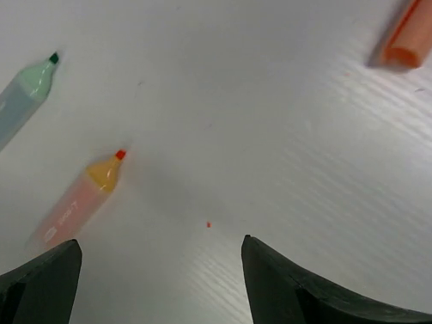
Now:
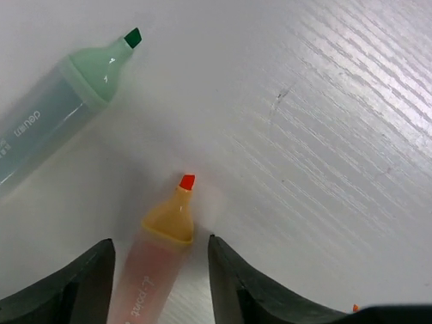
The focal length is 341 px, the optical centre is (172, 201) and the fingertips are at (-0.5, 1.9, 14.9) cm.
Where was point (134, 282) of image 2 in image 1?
[66, 203]
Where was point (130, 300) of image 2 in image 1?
[59, 213]
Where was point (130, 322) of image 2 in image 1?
[55, 227]
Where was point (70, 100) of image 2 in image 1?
[22, 96]
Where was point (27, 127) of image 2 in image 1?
out of view
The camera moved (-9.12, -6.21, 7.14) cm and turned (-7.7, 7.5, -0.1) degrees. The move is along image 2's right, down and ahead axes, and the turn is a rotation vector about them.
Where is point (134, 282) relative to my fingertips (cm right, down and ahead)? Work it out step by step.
Same point in image 1: (66, 203)
Lens distortion: small
Without the rotation = (66, 203) rotated by (7.7, -7.5, 0.1) degrees = (13, 156)
Shift in y = 156 - 282 = -126 px
Pixels from centre = 156 - 201 = -45 px
Depth = (focal length × move down - pixels from centre × move ahead) / shift = (341 × (-6.21) - (-45) × 7.14) / (-126) = (-2117.61 - (-321.3)) / (-126) = -1796.31 / (-126) = 14.3 cm
Right of the camera = (x - centre x) × depth / focal length = (134 - 172) × 14.3 / 341 = -1.6 cm
Down from the camera = (y - centre y) × depth / focal length = (282 - 201) × 14.3 / 341 = 3.4 cm
Offset = (right, down, depth) - fingertips = (-1.6, 3.4, 14.3) - (-0.5, 1.9, 14.9) = (-1.1, 1.5, -0.6) cm
Is that point where the fingertips would close? yes
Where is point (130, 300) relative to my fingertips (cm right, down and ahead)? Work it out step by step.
Same point in image 1: (59, 213)
Lens distortion: small
Without the rotation = (59, 213) rotated by (7.7, -7.5, 0.1) degrees = (6, 166)
Shift in y = 166 - 300 = -134 px
Pixels from centre = 166 - 201 = -35 px
Depth = (focal length × move down - pixels from centre × move ahead) / shift = (341 × (-6.21) - (-35) × 7.14) / (-134) = (-2117.61 - (-249.9)) / (-134) = -1867.71 / (-134) = 13.9 cm
Right of the camera = (x - centre x) × depth / focal length = (130 - 172) × 13.9 / 341 = -1.7 cm
Down from the camera = (y - centre y) × depth / focal length = (300 - 201) × 13.9 / 341 = 4.0 cm
Offset = (right, down, depth) - fingertips = (-1.7, 4.0, 13.9) - (-0.5, 1.9, 14.9) = (-1.2, 2.1, -1.0) cm
Is that point where the fingertips would close? yes
